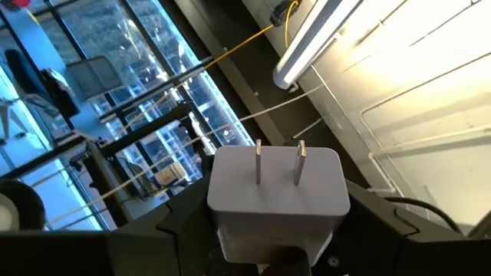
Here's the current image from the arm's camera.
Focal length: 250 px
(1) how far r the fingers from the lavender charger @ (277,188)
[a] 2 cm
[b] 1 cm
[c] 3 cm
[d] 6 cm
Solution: [c]
